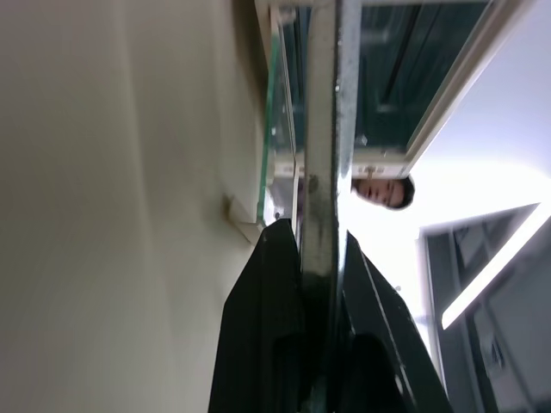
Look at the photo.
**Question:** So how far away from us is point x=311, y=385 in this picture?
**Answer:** About 2.4 in.

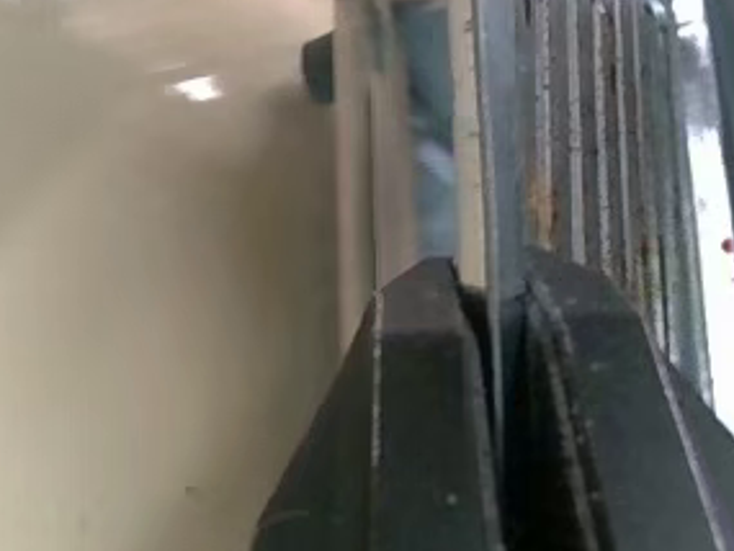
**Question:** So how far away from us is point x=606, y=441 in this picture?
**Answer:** About 2.6 in.

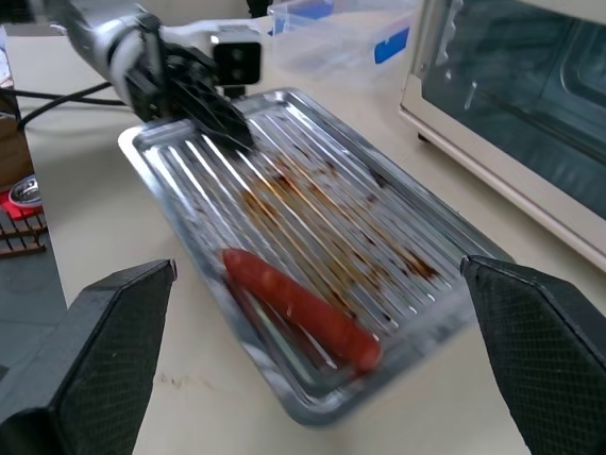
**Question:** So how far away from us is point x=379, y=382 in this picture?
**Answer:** About 7.3 in.

